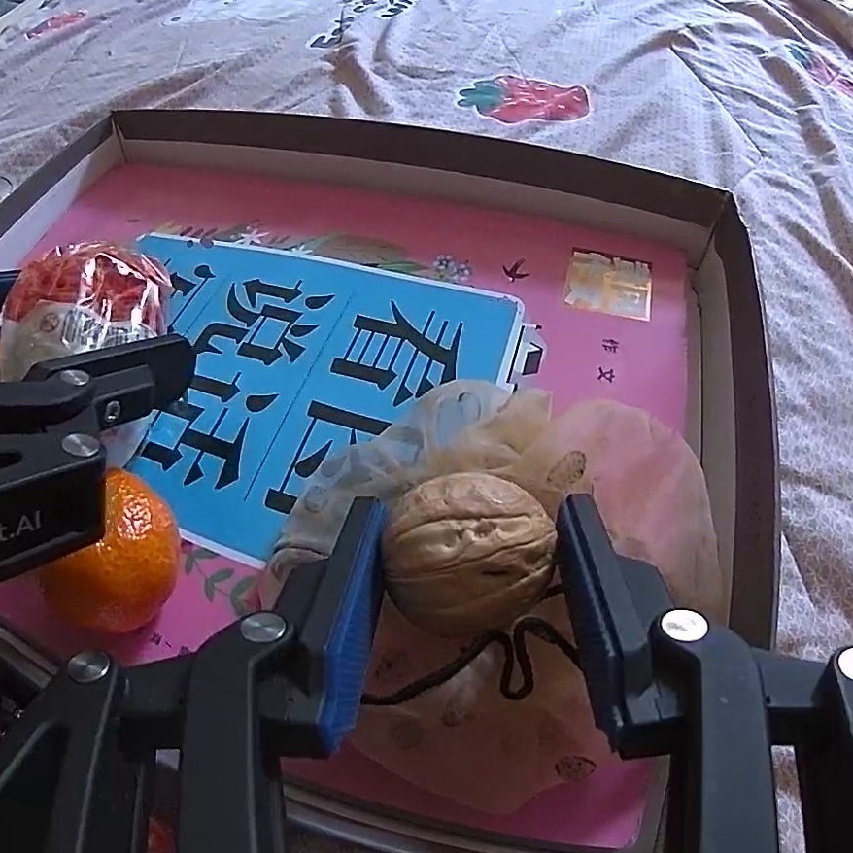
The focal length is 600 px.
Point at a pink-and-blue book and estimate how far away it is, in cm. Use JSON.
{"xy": [388, 303], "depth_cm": 20.2}
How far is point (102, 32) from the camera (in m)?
0.378
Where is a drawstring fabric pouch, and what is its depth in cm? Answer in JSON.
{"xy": [582, 449], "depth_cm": 12.0}
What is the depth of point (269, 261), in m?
0.214
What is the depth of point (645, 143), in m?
0.290
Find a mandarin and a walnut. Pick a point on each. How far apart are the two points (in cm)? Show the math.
Mandarin: pixel (125, 551), depth ≈ 11.1 cm
Walnut: pixel (470, 556), depth ≈ 9.8 cm
Gap across the image ≈ 7.7 cm
Depth gap = 11.1 − 9.8 = 1.3 cm
Straight-line distance = √(gap across the image² + depth gap²) = √(7.7² + 1.3²) = 7.8 cm
